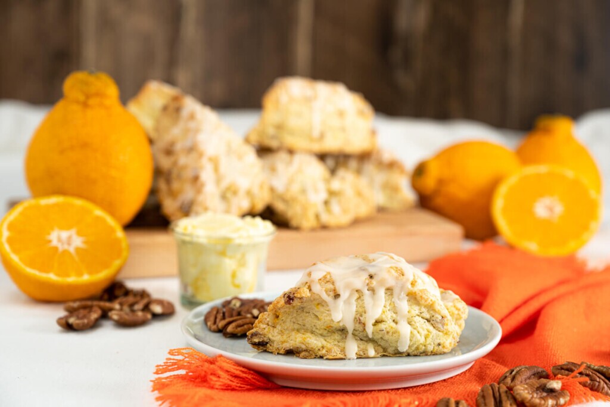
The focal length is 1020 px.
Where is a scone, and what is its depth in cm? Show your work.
Location: (361, 311)
Edges: (257, 320), (465, 305)
Span in the image = √((465 − 257)² + (320 − 305)²) = 209 px
Real span ≈ 10.6 cm
Depth = focal length × real span / span in the image = 1020 × 10.6 / 209 = 51.7 cm
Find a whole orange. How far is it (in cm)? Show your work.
Location: (92, 148)
Edges: (64, 83), (124, 224)
Span in the image = √((124 − 64)² + (224 − 83)²) = 153 px
Real span ≈ 10.7 cm
Depth = focal length × real span / span in the image = 1020 × 10.7 / 153 = 71.3 cm
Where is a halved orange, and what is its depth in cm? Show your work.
Location: (547, 210)
Edges: (491, 204), (600, 217)
Span in the image = √((600 − 491)² + (217 − 204)²) = 110 px
Real span ≈ 9.0 cm
Depth = focal length × real span / span in the image = 1020 × 9.0 / 110 = 83.5 cm
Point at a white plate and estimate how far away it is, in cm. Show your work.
Location: (345, 370)
Edges: (186, 341), (486, 353)
Span in the image = √((486 − 186)² + (353 − 341)²) = 300 px
Real span ≈ 14.7 cm
Depth = focal length × real span / span in the image = 1020 × 14.7 / 300 = 50.0 cm
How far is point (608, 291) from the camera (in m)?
0.640
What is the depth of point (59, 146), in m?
0.701
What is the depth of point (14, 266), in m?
0.636
